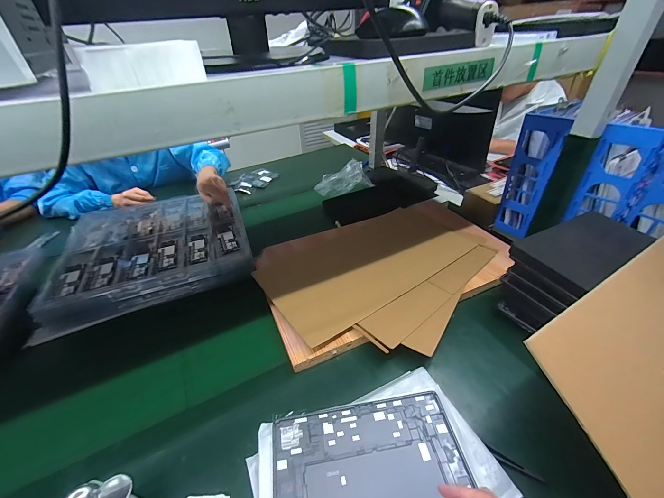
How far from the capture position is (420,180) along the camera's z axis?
43.12 inches

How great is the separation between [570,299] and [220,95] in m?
0.559

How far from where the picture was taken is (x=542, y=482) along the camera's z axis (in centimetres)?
39.2

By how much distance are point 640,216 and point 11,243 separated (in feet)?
5.395

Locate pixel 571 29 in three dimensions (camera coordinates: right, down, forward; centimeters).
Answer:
(40.2, -36.8, 49.4)

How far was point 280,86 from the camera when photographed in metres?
0.299

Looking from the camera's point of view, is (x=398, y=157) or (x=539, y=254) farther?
(x=398, y=157)

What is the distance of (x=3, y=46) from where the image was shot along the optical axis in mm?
220

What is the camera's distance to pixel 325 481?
384mm

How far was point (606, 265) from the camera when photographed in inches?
17.77

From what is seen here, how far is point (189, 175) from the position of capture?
124.4cm

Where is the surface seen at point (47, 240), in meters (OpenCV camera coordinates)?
(-0.870, -0.025, 0.900)

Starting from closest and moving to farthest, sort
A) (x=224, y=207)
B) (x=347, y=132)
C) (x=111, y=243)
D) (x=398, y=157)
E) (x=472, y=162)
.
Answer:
(x=111, y=243) < (x=224, y=207) < (x=472, y=162) < (x=398, y=157) < (x=347, y=132)

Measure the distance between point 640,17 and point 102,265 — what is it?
1121mm

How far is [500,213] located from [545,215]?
192mm

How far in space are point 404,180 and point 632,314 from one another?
780mm

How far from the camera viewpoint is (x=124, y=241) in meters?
0.775

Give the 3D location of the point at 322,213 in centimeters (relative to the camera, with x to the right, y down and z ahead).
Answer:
(-3.3, -12.2, 100.2)

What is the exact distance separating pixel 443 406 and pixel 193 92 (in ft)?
1.693

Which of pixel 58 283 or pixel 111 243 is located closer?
pixel 58 283

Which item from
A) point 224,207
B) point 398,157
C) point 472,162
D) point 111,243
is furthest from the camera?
point 398,157

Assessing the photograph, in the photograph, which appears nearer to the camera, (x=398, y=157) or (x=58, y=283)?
(x=58, y=283)

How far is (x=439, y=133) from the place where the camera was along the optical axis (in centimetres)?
106.7
